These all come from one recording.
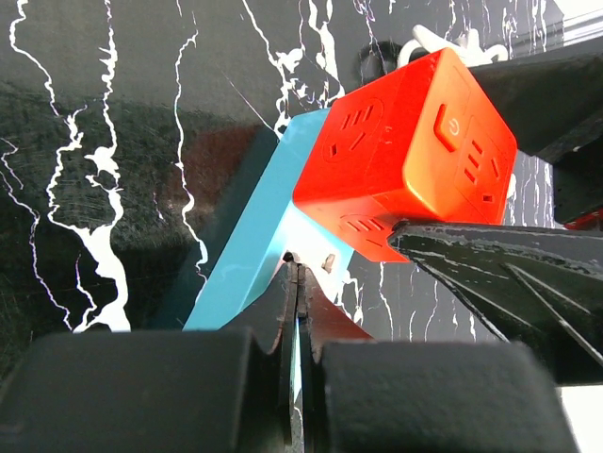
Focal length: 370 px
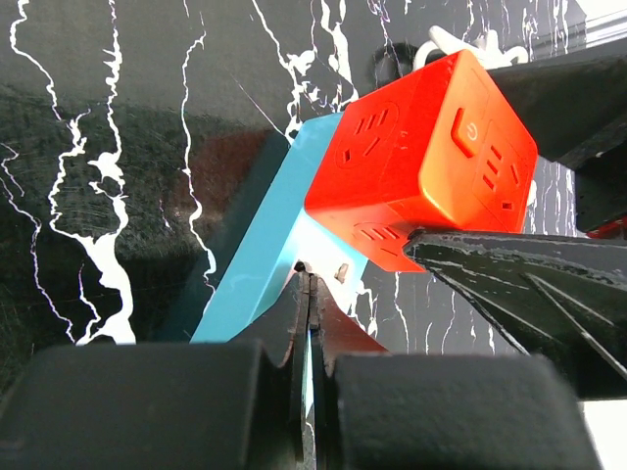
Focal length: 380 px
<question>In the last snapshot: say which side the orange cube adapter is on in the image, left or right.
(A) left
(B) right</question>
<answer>(B) right</answer>
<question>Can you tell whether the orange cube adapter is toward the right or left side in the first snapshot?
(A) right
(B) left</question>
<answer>(A) right</answer>
